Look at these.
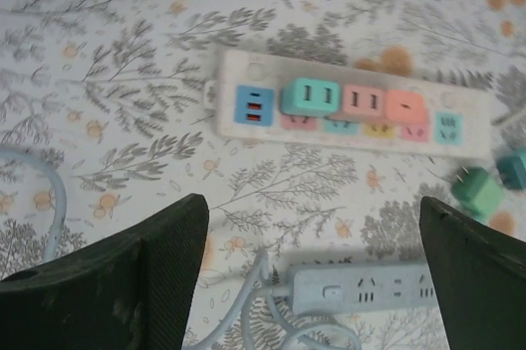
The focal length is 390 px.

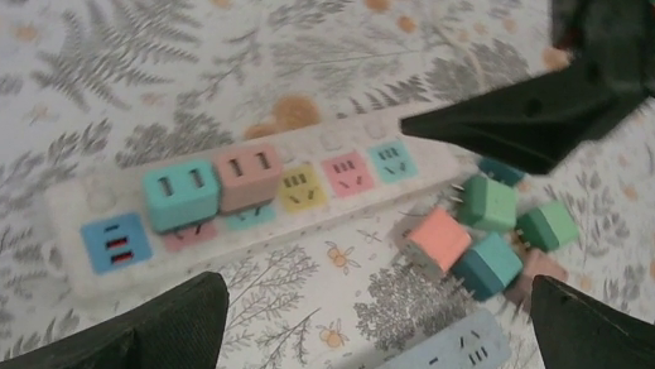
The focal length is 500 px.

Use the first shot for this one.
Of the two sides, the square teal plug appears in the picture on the right.
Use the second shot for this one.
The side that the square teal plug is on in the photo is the right.
